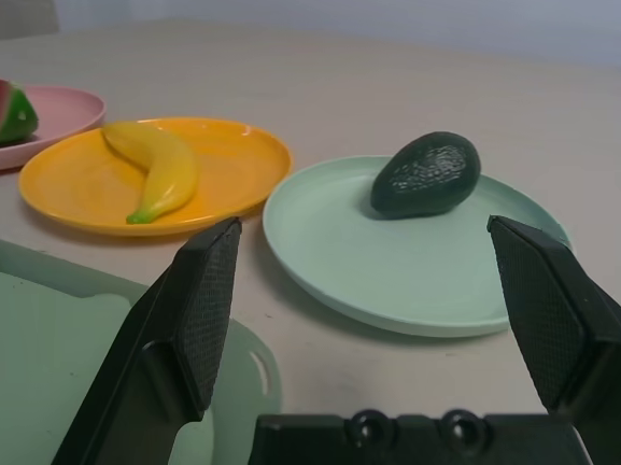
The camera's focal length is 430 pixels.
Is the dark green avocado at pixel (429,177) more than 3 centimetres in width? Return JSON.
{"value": true}
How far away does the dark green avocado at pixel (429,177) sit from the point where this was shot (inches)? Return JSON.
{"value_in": 10.8}
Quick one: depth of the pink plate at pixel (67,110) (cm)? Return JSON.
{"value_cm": 44.0}
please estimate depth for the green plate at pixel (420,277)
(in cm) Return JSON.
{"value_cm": 25.1}
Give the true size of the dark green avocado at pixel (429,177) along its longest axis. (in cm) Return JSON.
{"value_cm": 8.1}
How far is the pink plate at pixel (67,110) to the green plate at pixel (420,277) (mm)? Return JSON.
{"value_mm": 405}
